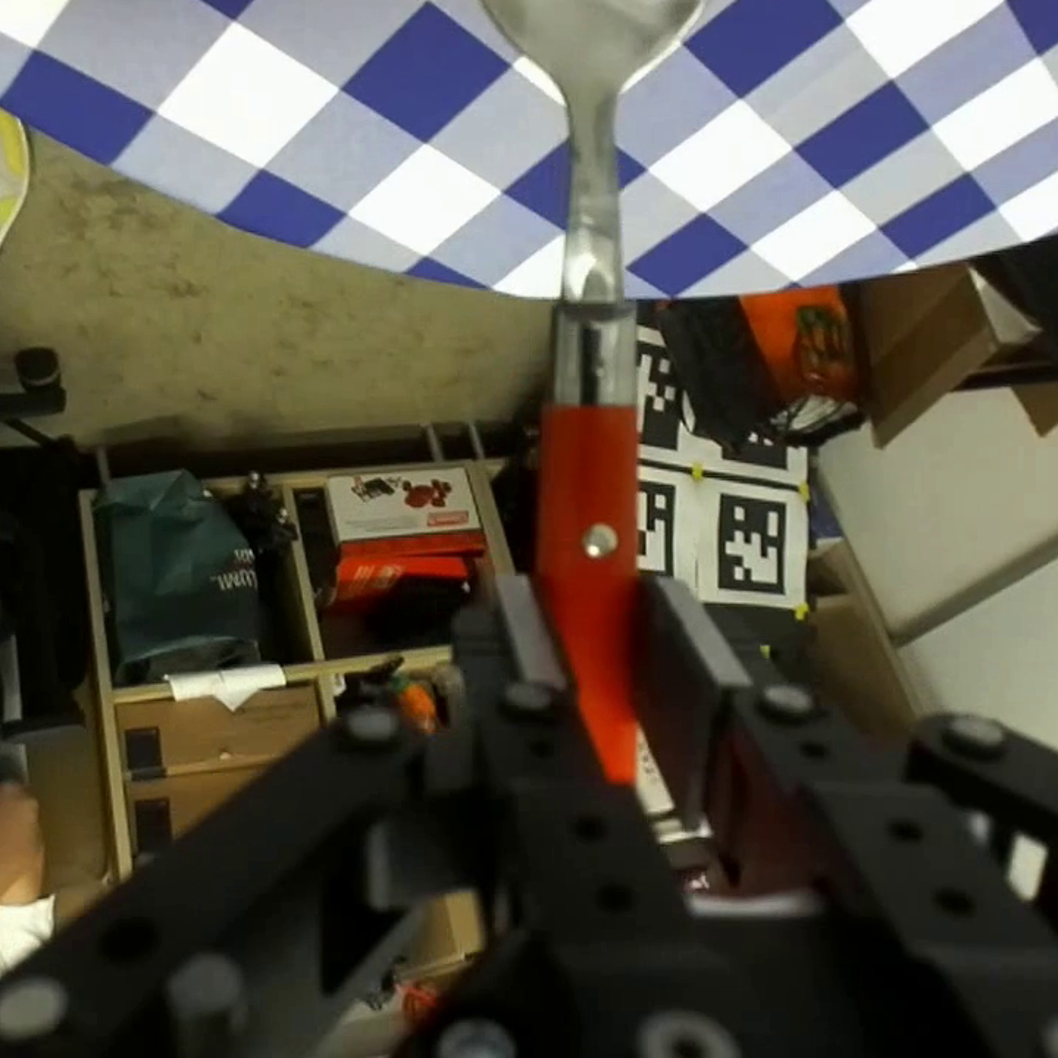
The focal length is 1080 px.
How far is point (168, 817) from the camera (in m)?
1.538
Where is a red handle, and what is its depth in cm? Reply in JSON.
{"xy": [582, 563], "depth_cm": 15.9}
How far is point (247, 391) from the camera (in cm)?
176.2
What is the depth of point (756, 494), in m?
1.774
